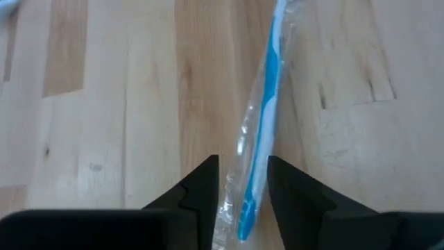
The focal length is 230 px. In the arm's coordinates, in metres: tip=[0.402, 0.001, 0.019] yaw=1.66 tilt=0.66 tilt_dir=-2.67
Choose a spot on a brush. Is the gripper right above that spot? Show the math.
Brush: at (262, 138)
Going straight down, the gripper lands at: (252, 166)
Gap right in the image ≈ 0.007 m
Gap up in the image ≈ 0.016 m
Image right, in the arm's axes = (cos(yaw), sin(yaw)) = (cos(1.66), sin(1.66)) = (-0.089, 0.996)
Image up, in the arm's axes = (-sin(yaw), cos(yaw)) = (-0.996, -0.089)
Move = gap right × image right + gap up × image up = 0.007 × (-0.089, 0.996) + 0.016 × (-0.996, -0.089) = (-0.017, 0.006) m
Goal = tip + move = (0.402, 0.001) + (-0.017, 0.006) = (0.385, 0.007) m
Distance to move = √((-0.017)² + 0.006²) = 0.018 m
Lined up (within 0.02 m)? 0.018 < 0.02, so yes
